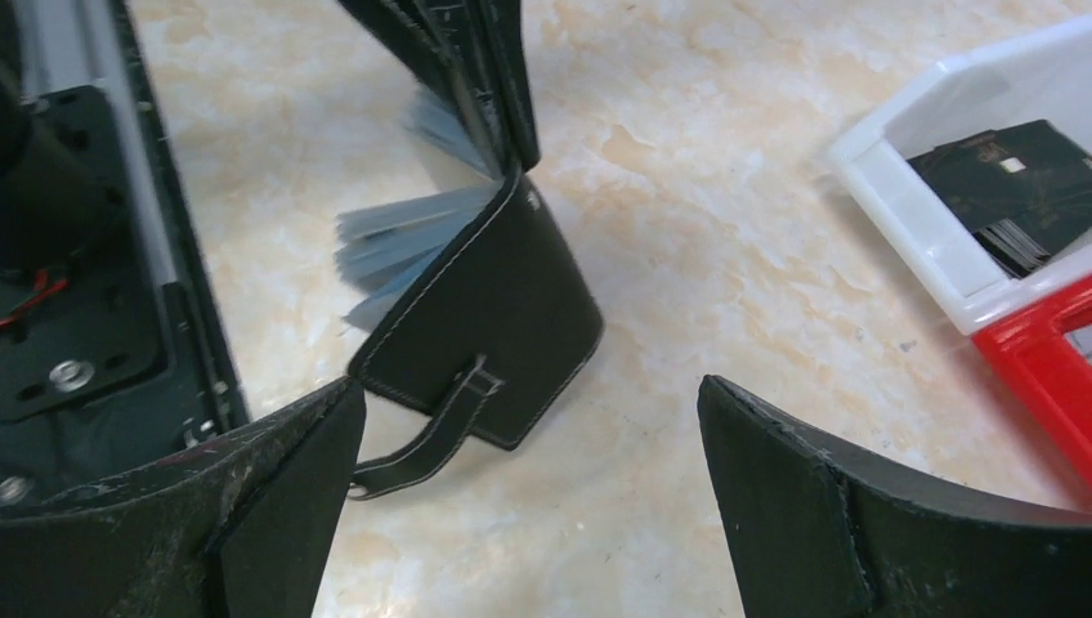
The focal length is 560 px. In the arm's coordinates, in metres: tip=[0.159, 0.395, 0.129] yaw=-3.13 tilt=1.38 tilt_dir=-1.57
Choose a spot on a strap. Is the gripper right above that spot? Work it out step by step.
Strap: at (392, 473)
Where the gripper would land: (519, 483)
Gap right in the picture: about -0.047 m
Gap up in the picture: about -0.007 m
Picture right, in the arm's axes = (cos(yaw), sin(yaw)) = (cos(-3.13), sin(-3.13)) = (-1.000, -0.012)
Picture up, in the arm's axes = (-sin(yaw), cos(yaw)) = (0.012, -1.000)
Move = gap right * picture right + gap up * picture up = -0.047 * (-1.000, -0.012) + (-0.007) * (0.012, -1.000) = (0.047, 0.008) m
Target = tip + move = (0.159, 0.395) + (0.047, 0.008) = (0.206, 0.403) m
Length of the move = sqrt(0.047^2 + 0.008^2) = 0.048 m
Lined up (within 0.02 m)? 0.048 >= 0.02, so no
